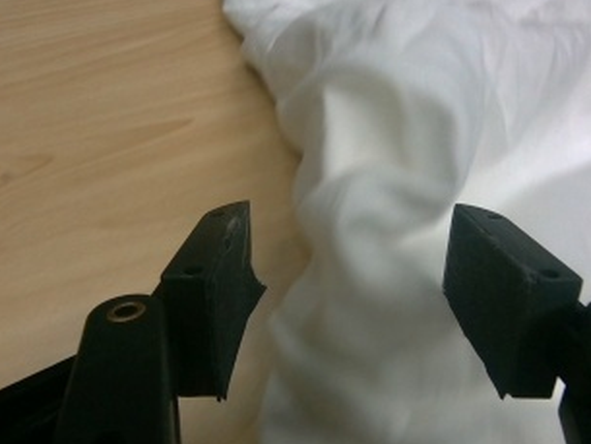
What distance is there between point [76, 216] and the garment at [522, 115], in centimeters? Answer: Around 23.0 centimeters, point to point.
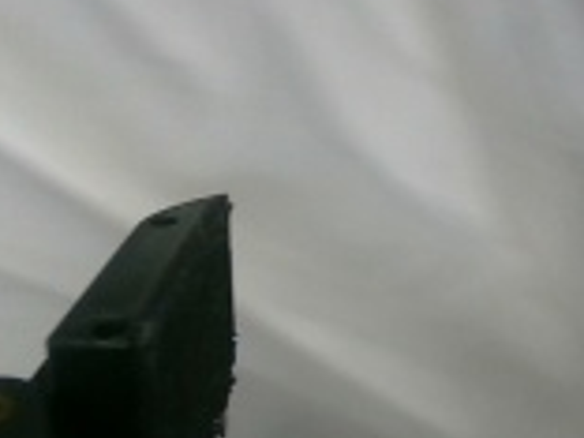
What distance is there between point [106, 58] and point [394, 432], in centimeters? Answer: Around 13.2 centimeters, point to point.
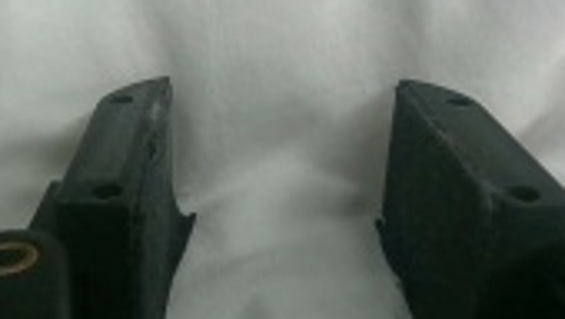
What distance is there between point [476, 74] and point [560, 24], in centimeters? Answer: Around 1.8 centimeters, point to point.
